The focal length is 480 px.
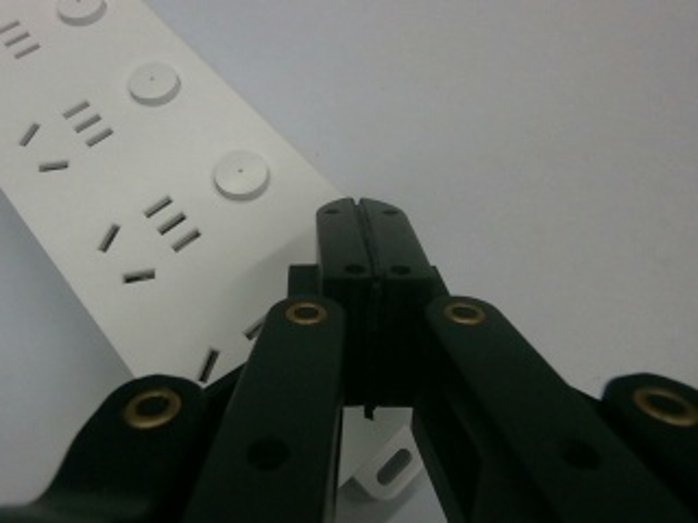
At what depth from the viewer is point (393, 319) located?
83mm

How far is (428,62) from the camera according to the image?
190 mm

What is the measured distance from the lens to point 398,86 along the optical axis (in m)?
0.185

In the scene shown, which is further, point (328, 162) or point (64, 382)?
point (328, 162)

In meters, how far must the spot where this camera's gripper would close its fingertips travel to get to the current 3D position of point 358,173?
0.065

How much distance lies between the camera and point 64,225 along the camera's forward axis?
0.117 metres

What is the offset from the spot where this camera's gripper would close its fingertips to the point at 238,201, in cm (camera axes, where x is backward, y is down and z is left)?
(-1.7, -1.1, 2.8)

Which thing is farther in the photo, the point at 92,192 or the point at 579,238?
the point at 579,238

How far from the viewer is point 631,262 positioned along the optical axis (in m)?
0.160

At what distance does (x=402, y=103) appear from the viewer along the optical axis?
18.1 cm

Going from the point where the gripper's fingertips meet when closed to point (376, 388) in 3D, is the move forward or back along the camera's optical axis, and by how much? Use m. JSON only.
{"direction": "back", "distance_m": 0.021}

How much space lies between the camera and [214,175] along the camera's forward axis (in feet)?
0.418

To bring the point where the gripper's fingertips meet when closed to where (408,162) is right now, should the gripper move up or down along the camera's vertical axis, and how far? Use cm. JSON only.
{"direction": "up", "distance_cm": 3.1}

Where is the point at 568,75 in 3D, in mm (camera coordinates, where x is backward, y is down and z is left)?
(-193, -74, -87)

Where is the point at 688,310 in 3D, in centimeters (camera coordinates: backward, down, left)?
(-15.4, 1.5, -10.7)

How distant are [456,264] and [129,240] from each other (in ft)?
0.322

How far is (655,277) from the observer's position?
158 mm

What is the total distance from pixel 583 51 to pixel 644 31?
0.031m

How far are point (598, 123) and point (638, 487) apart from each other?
0.168 metres

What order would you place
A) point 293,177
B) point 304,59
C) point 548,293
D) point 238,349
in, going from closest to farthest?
point 238,349 → point 293,177 → point 548,293 → point 304,59

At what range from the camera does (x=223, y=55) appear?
0.185m

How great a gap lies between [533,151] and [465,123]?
26 millimetres

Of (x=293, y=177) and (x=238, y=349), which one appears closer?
(x=238, y=349)

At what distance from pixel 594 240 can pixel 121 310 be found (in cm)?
14.7

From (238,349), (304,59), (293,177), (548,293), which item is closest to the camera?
(238,349)

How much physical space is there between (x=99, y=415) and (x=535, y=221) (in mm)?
145

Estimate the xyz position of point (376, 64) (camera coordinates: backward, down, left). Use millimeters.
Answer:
(-188, -78, -11)
